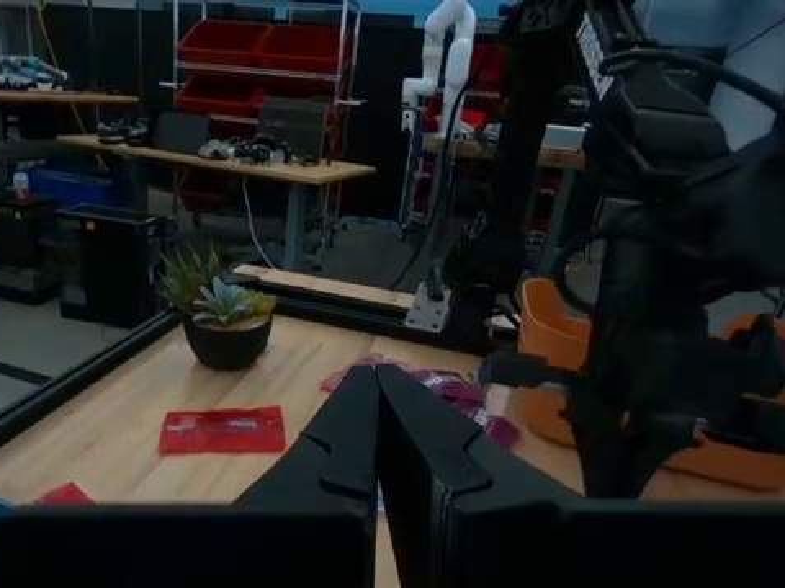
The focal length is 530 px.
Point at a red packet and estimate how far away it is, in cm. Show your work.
Position in the image: (205, 432)
Edges: (160, 433), (283, 428)
Size in pixels = sqrt((283 - 160)**2 + (433 - 428)**2) = 123 px
Physical size ~ 11.1 cm
Depth = focal length * physical size / size in pixels = 530 * 11.1 / 123 = 47.8 cm
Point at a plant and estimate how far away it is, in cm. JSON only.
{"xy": [190, 271], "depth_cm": 57.9}
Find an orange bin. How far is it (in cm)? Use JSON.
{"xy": [553, 334], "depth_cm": 47.8}
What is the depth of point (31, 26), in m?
4.271
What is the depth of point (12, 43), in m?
4.333
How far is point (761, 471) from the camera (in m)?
0.463
